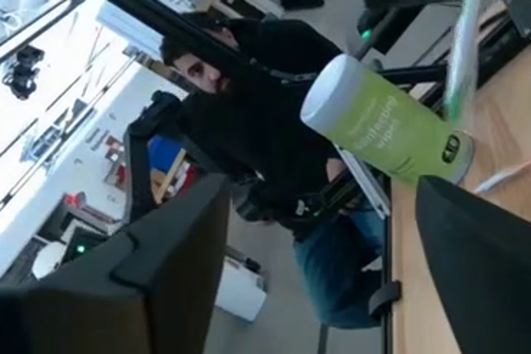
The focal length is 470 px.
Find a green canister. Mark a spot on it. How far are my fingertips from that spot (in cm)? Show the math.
Where the fingertips would meet: pixel (323, 193), depth ≈ 10.9 cm
Green canister: pixel (359, 111), depth ≈ 57.6 cm
Ahead = object depth - fingertip depth = 57.6 - 10.9 = 46.7 cm
Right of the fingertips ≈ 8.9 cm
Down from the fingertips ≈ -2.2 cm
Distance = sqrt(ahead^2 + right^2 + down^2) = sqrt(46.7^2 + 8.9^2 + (-2.2)^2) = 47.6 cm
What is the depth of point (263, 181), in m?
0.934
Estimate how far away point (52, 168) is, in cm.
513.1
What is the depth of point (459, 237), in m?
0.083
